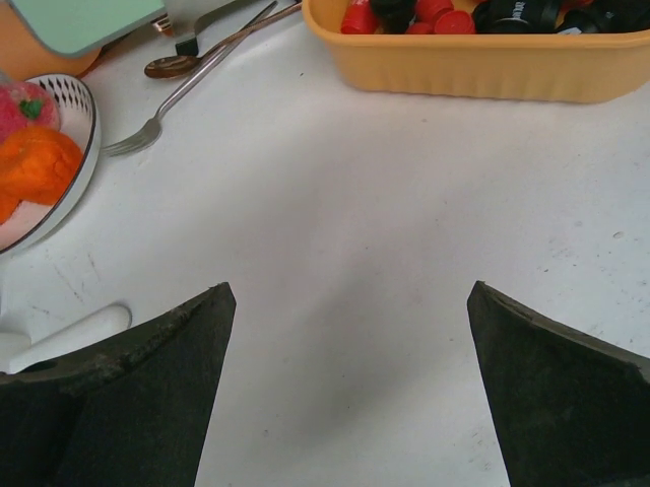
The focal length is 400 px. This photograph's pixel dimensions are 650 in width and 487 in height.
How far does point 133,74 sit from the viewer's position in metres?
0.416

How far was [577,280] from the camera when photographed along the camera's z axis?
222mm

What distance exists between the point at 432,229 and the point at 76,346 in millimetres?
276

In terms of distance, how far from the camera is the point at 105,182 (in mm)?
375

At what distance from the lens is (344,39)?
257mm

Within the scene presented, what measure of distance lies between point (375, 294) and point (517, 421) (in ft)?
0.497

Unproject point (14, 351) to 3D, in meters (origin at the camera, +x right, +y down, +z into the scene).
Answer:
(-0.249, 0.085, 0.316)

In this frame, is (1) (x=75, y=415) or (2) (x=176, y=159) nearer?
(1) (x=75, y=415)

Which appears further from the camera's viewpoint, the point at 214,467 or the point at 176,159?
the point at 176,159

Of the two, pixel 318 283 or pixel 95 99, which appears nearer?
pixel 318 283

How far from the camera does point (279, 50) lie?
1.198 feet

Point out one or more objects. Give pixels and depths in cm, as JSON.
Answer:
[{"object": "basket", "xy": [477, 71], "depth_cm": 25.2}, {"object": "fork", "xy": [174, 101], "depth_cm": 38.1}]

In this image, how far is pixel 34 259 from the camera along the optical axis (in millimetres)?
368

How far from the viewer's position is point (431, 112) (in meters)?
0.292

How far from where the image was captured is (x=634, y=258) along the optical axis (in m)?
0.217

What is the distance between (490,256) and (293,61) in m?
0.243

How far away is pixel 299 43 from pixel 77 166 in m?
0.230

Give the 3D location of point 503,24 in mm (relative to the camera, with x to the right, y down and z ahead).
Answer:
(118, -146, 261)
